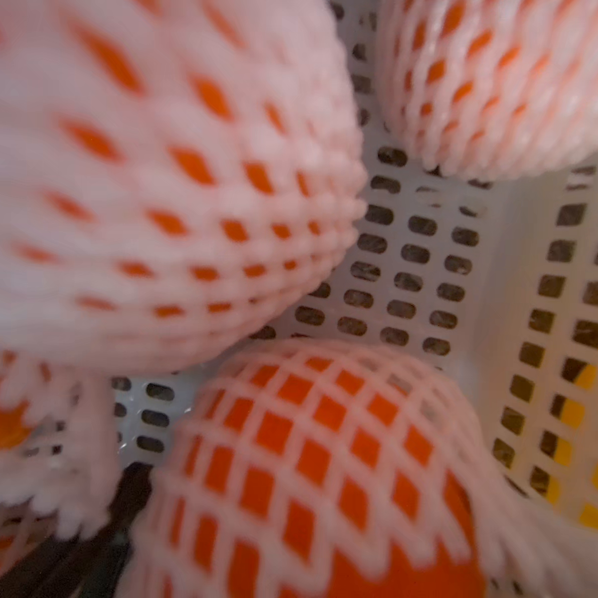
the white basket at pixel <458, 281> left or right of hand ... Right
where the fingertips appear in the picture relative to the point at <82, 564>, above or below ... Above
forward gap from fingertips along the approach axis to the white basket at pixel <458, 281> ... 4.7 cm
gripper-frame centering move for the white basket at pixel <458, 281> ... Right by 5.5 cm, then up by 3.6 cm
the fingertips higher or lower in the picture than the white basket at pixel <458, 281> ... Lower
